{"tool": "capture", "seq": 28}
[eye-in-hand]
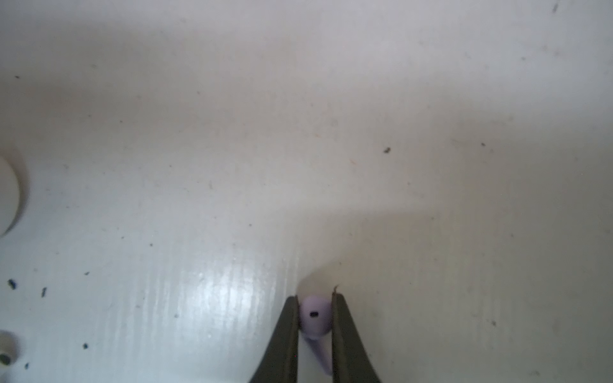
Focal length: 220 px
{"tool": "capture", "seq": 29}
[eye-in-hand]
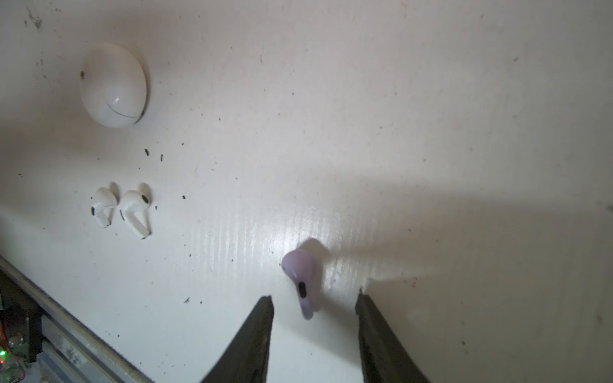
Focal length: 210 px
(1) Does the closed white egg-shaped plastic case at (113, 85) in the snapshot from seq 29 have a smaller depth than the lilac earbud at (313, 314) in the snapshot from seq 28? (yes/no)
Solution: no
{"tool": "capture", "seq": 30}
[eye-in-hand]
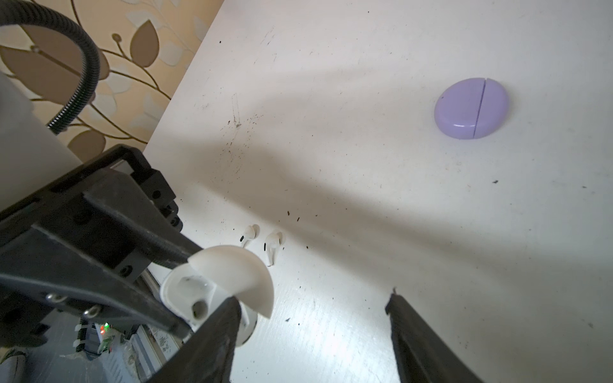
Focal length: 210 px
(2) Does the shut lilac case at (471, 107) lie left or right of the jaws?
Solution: right
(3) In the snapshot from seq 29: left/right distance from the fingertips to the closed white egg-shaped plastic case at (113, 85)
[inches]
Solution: 4.7 in to the left
